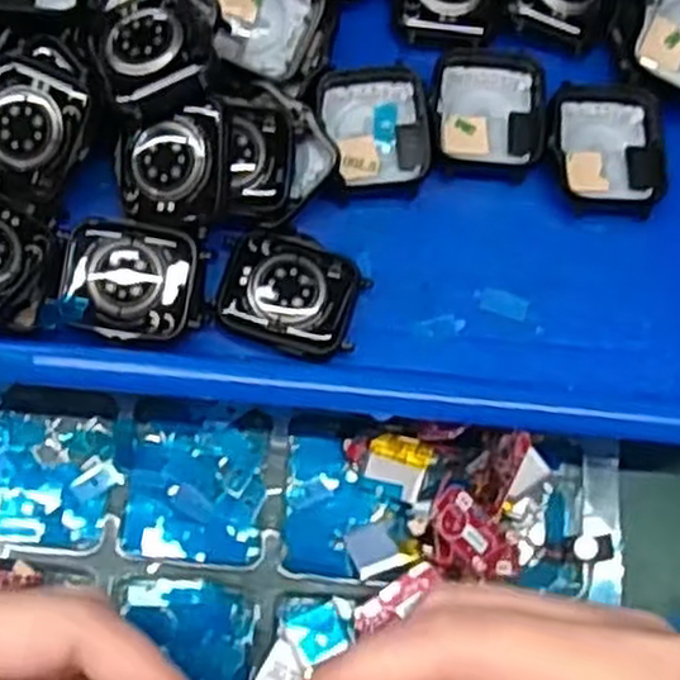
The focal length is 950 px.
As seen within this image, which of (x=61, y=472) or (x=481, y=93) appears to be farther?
(x=481, y=93)

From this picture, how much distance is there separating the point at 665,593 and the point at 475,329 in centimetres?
10.1

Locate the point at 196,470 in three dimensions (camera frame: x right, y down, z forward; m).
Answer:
(-0.046, 0.041, 0.298)

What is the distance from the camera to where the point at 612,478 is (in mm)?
312

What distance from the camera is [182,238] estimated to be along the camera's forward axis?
287 mm

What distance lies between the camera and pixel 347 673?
0.21m

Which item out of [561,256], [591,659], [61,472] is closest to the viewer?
[591,659]

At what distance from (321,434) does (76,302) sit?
0.297 ft

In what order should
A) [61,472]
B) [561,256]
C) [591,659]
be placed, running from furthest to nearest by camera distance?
1. [561,256]
2. [61,472]
3. [591,659]

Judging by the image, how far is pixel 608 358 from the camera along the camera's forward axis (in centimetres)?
31.9

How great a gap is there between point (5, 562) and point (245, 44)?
0.606ft

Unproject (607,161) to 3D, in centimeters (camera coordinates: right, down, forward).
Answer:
(8.9, -6.1, 33.6)

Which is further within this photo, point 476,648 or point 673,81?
point 673,81

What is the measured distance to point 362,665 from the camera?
0.21 metres

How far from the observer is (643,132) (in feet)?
1.10

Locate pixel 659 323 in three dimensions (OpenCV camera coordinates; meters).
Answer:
(0.102, -0.006, 0.325)

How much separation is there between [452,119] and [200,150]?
0.09 metres

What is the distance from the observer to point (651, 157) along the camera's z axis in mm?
333

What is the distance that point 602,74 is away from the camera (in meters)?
0.35

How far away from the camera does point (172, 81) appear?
0.28 metres

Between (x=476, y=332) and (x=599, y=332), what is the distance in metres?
0.04

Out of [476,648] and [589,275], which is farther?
[589,275]

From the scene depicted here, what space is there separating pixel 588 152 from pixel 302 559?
0.549 feet
